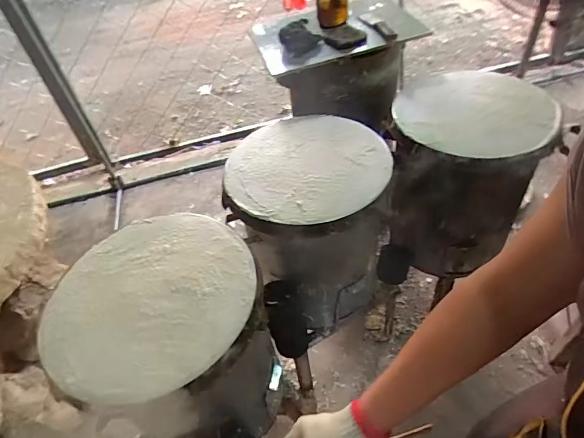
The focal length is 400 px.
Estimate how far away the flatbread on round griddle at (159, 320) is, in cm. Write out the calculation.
Opposite edges: (44, 308), (252, 308)
Actual span ~ 38.7 cm
Apparent span = 252 - 44 = 208 px
Distance from the camera = focal length * actual span / apparent span = 400 * 38.7 / 208 = 74.4 cm
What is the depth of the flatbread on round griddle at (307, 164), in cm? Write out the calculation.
Opposite edges: (224, 168), (393, 168)
Actual span ~ 40.9 cm
Apparent span = 393 - 224 = 169 px
Distance from the camera = focal length * actual span / apparent span = 400 * 40.9 / 169 = 96.8 cm
